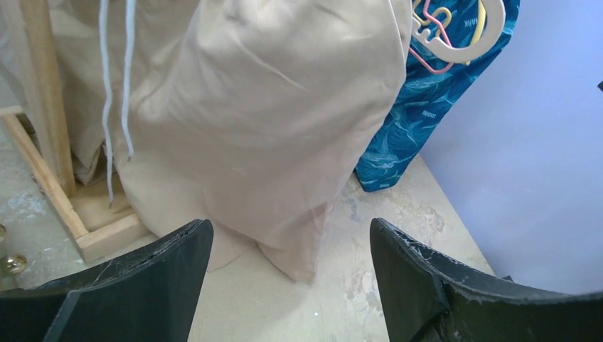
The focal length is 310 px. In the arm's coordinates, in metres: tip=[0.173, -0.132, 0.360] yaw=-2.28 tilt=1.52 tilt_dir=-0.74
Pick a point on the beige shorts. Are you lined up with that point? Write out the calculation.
Beige shorts: pixel (264, 121)
Where the gripper would land if lowered straight down: below the image
Gap right in the image ≈ -0.009 m
Gap up in the image ≈ 0.112 m
Image right, in the arm's axes = (cos(yaw), sin(yaw)) = (cos(-2.28), sin(-2.28)) = (-0.651, -0.759)
Image up, in the arm's axes = (-sin(yaw), cos(yaw)) = (0.759, -0.651)
Move = gap right · image right + gap up · image up = -0.009 · (-0.651, -0.759) + 0.112 · (0.759, -0.651) = (0.091, -0.066) m
New position = tip + move = (0.173, -0.132) + (0.091, -0.066) = (0.264, -0.198) m
Length of the move = √(0.091² + (-0.066)²) = 0.112 m
Lined up (within 0.02 m)? 0.112 ≥ 0.02, so no
